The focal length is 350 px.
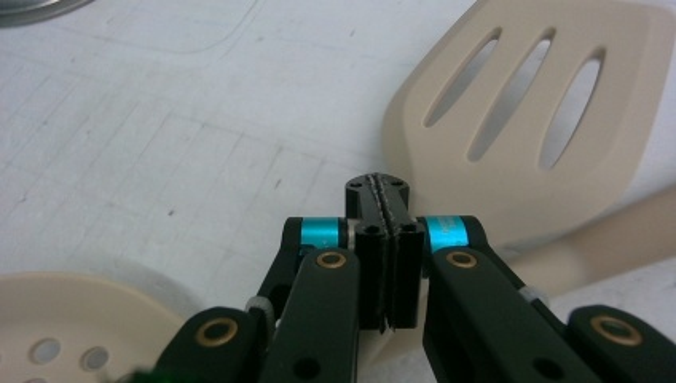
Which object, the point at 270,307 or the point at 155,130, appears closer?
the point at 270,307

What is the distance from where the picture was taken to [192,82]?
0.556 feet

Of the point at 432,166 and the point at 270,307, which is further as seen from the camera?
the point at 432,166

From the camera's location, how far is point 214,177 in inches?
5.74

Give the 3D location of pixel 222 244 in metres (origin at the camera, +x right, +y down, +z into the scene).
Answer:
(-0.045, 0.021, 0.133)

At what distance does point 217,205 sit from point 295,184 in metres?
0.033

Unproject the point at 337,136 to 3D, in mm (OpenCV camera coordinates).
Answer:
(0, -23, 149)

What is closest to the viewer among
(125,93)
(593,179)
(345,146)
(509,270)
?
(509,270)

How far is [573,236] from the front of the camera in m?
0.122

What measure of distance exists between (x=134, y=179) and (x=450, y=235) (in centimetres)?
13.4

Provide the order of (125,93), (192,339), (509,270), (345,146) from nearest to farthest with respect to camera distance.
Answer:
(192,339) → (509,270) → (345,146) → (125,93)

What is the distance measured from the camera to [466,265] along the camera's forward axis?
6.8 cm

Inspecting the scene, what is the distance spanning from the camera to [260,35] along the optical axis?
0.588 ft

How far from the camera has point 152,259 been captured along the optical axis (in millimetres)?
133

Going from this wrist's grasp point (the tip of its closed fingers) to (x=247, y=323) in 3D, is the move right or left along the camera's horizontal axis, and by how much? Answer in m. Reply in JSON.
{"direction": "left", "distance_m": 0.024}

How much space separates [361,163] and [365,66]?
5.3 centimetres

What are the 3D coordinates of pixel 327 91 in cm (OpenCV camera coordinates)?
(-0.5, -4.6, 16.0)

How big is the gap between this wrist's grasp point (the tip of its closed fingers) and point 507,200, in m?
0.048

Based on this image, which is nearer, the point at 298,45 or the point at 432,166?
the point at 432,166

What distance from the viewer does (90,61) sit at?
182 millimetres

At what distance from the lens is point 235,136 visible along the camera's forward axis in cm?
15.4

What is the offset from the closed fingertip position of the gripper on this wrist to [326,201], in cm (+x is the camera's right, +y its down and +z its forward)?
(-1.4, -0.2, 2.5)

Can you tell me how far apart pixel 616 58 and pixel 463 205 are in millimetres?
76

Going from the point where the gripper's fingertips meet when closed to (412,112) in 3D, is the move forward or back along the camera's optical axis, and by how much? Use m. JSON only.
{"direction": "forward", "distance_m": 0.028}

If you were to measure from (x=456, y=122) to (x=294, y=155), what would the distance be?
0.218 feet

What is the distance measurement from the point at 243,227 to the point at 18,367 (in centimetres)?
8.9

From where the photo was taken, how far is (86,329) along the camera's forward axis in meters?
0.122
